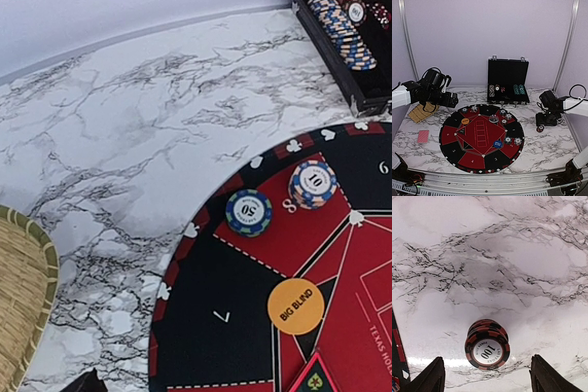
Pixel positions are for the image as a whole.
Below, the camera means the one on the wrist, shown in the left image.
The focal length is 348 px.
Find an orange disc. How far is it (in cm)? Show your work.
Position in the image: (295, 308)
Edge pixels: (267, 307), (324, 307)
Apparent size = 324 - 267 = 57 px
True size ≈ 4.9 cm
Depth = focal length · true size / apparent size = 348 · 4.9 / 57 = 29.9 cm
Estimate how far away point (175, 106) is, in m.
0.359
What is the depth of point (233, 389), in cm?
26.2
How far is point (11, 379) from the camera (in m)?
0.225
